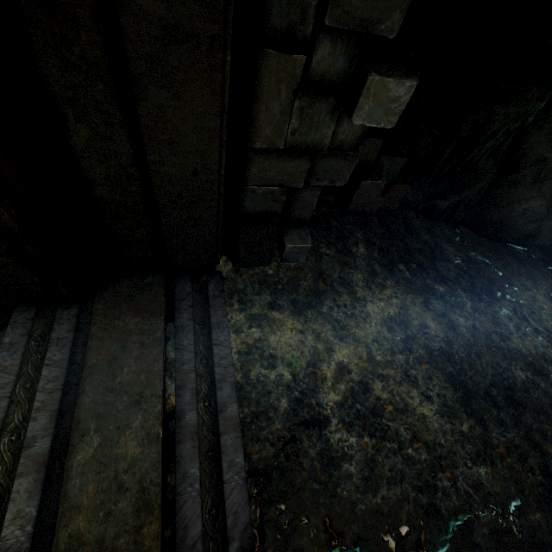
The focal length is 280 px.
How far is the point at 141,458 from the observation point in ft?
6.40

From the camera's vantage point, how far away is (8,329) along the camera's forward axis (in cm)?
226

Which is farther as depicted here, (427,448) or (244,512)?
(427,448)

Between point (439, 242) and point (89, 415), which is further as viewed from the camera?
point (439, 242)

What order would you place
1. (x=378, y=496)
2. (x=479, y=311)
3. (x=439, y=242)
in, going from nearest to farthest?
(x=378, y=496)
(x=479, y=311)
(x=439, y=242)

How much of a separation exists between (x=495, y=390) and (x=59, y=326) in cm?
426

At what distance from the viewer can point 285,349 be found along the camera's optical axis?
2.72m

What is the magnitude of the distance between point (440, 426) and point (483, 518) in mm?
658

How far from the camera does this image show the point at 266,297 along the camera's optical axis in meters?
2.97

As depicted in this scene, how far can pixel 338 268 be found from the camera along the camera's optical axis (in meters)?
3.37

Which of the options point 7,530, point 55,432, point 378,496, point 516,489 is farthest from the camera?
point 516,489

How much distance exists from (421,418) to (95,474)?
2654 millimetres

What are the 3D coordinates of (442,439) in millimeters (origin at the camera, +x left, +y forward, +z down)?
(-1503, 2486, 1472)

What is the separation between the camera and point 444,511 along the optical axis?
7.11 feet

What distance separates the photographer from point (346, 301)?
319 cm

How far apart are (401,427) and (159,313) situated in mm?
2438

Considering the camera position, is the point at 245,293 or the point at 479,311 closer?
the point at 245,293

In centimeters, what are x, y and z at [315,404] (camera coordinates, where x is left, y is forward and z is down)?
(-35, 245, 114)

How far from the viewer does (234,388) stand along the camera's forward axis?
2.34 metres

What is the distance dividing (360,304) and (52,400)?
2949mm

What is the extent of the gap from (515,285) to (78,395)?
5.51m

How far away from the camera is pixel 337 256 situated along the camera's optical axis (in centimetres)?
343

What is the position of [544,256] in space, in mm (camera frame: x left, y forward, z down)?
(-4936, 5070, -357)
